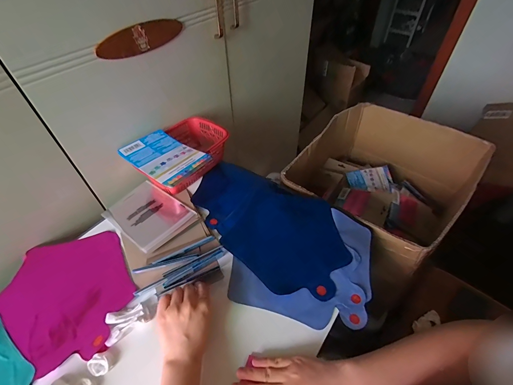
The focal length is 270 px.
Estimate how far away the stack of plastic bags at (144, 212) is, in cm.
57.2
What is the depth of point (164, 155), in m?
0.558
